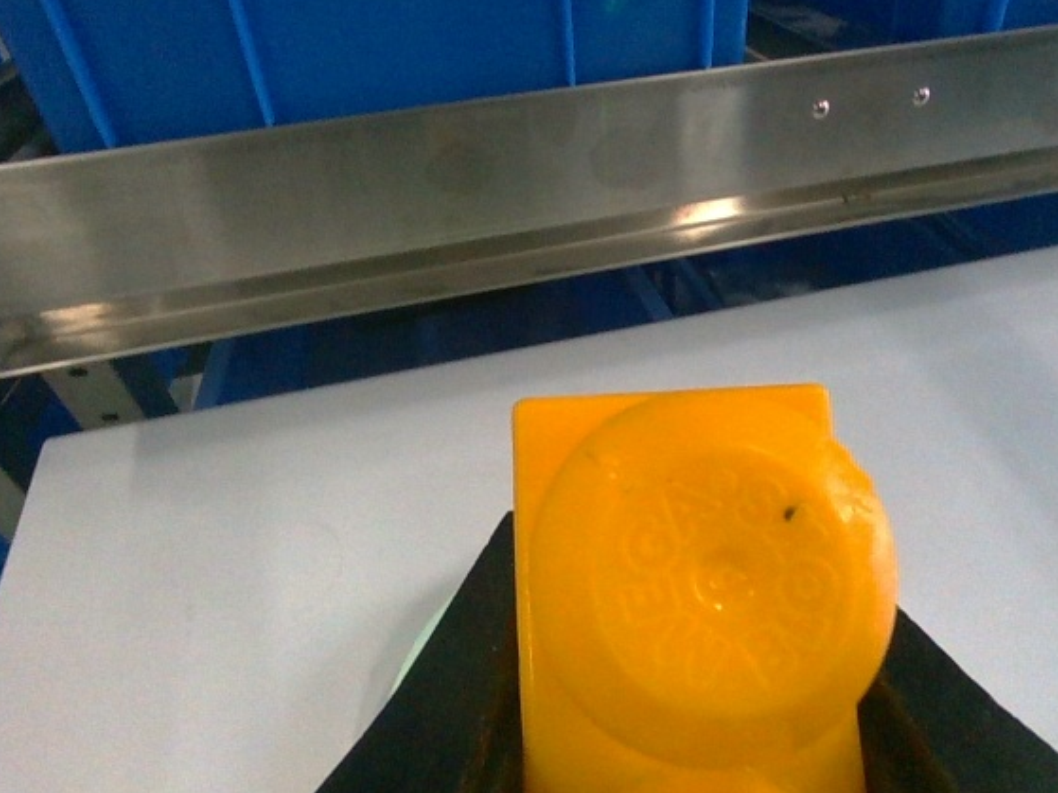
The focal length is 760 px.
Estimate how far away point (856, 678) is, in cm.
6.0
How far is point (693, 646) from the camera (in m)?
0.061
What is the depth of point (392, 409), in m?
0.452
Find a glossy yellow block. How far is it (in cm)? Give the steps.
Pixel: (701, 591)
Edge pixels: (517, 596), (896, 596)
Span in pixels = 896 - 517 = 379 px
True span ~ 3.2 cm
Distance from the camera = focal length * true span / span in pixels = 760 * 3.2 / 379 = 6.4 cm
